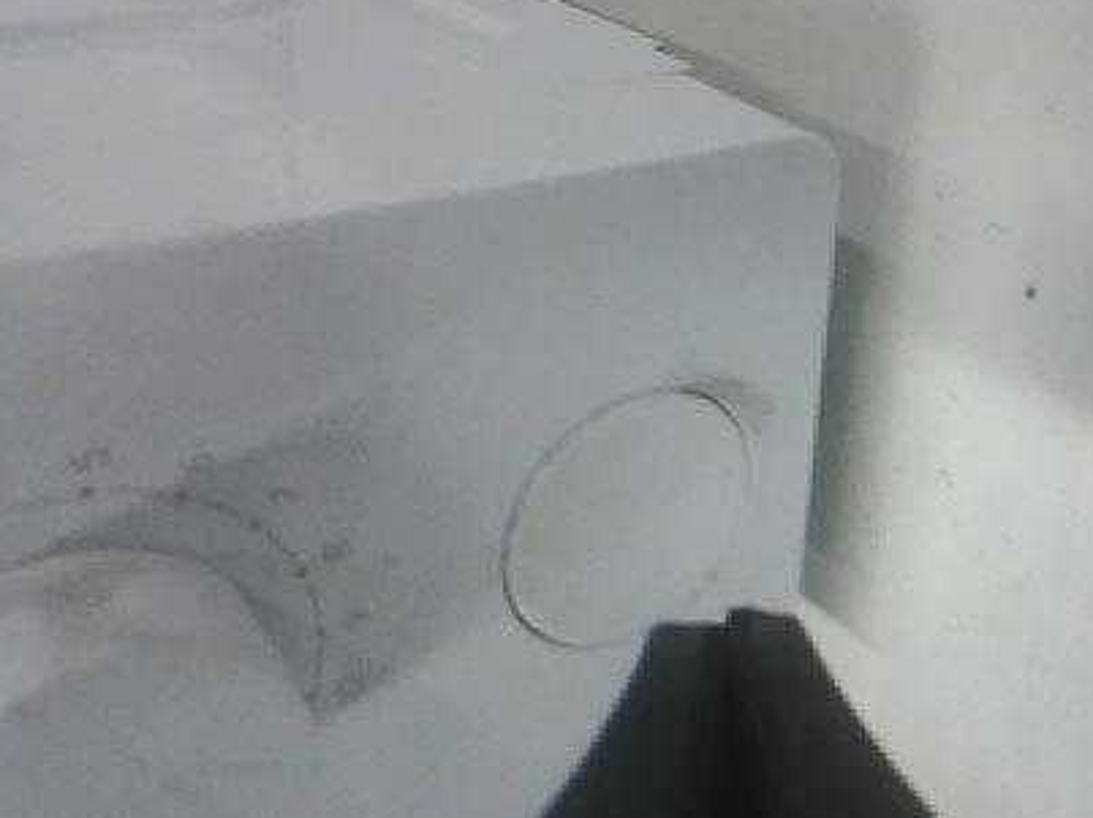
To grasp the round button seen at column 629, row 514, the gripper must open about 3.5 centimeters.
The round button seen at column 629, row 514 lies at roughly 16.2 centimeters from the camera.
